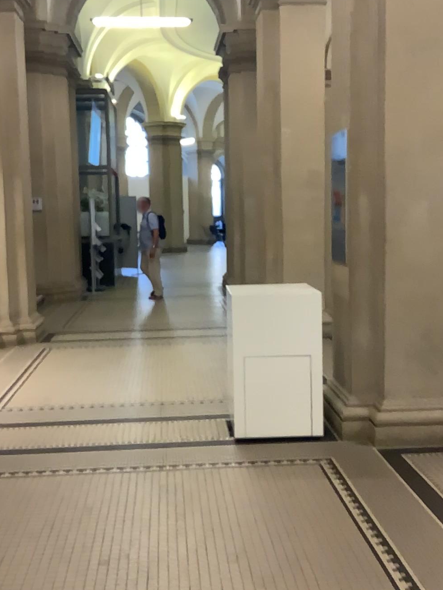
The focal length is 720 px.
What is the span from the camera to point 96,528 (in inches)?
140

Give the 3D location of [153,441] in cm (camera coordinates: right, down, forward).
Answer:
(-45, 97, 482)

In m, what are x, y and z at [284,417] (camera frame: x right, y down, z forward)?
(0.42, 0.81, 4.81)

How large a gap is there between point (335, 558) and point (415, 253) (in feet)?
7.12

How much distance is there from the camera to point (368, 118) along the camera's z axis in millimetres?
4721

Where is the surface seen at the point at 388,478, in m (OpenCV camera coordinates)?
(0.95, 1.04, 4.17)

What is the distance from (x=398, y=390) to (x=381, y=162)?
1.51 m

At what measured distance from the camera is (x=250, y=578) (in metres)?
3.08

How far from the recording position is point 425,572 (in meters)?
3.11

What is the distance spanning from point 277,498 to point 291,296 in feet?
4.64

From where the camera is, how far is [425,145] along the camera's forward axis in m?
4.61

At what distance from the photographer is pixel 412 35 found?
452 cm

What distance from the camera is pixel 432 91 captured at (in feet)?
15.0

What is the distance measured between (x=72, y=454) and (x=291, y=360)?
4.99 ft

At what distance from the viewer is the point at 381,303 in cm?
481

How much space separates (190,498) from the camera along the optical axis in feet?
12.9
